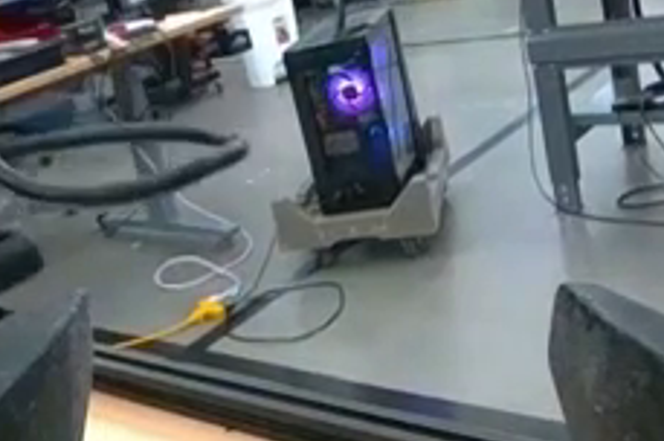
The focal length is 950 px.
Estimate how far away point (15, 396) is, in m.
0.08
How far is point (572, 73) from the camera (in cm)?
275.2
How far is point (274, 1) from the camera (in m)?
3.67
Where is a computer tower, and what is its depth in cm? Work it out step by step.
Pixel: (349, 79)
Endpoints: (339, 35), (377, 208)
Size in the image = sqrt((377 - 339)^2 + (208 - 35)^2) = 177 px
Physical size ≈ 48.6 cm
Distance = focal length * physical size / size in the image = 950 * 48.6 / 177 = 260.8 cm
